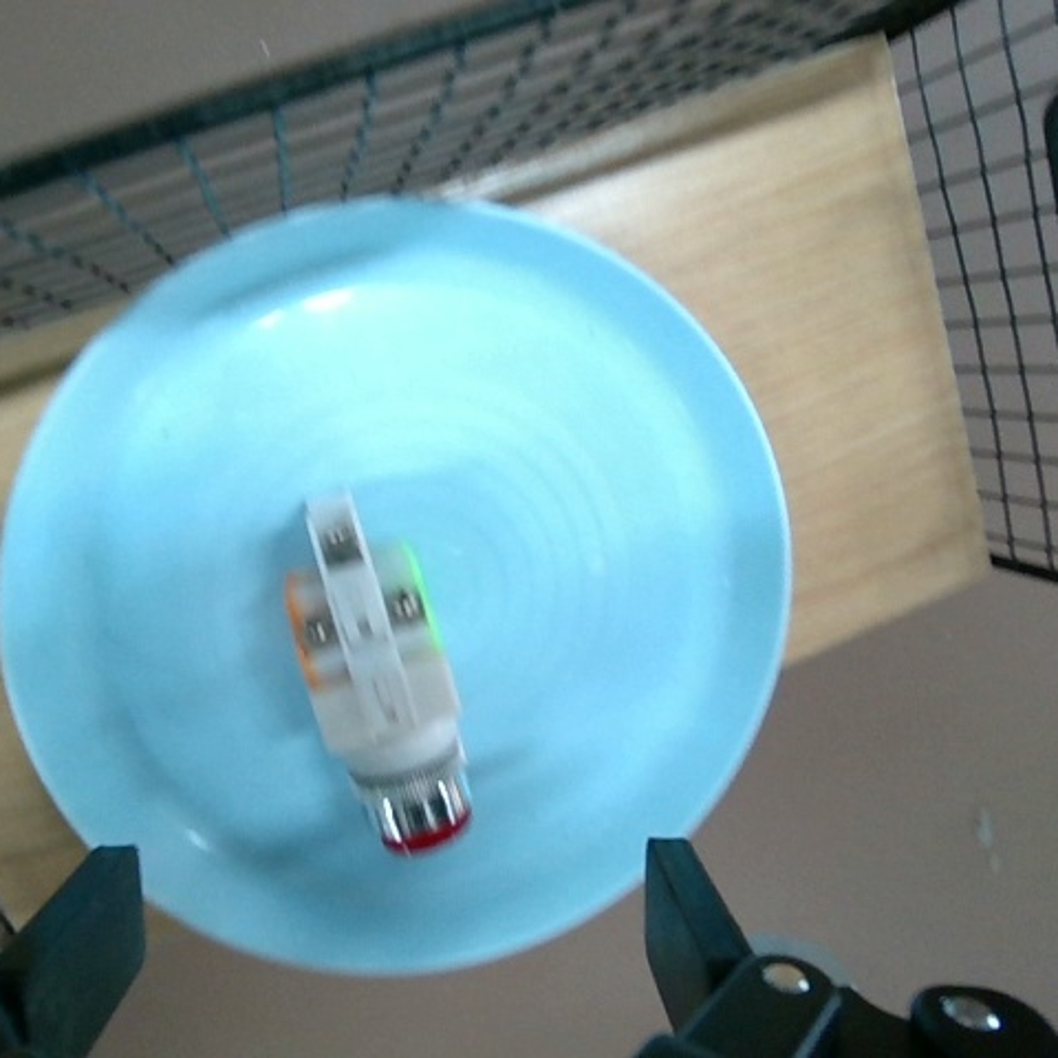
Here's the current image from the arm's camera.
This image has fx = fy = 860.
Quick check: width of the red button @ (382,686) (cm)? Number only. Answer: 3.2
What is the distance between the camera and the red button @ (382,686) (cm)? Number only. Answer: 19.6
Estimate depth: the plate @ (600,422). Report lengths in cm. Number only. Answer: 21.8
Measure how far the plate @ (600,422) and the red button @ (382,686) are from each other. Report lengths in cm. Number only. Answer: 8.6
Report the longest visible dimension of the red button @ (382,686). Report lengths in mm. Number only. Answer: 87
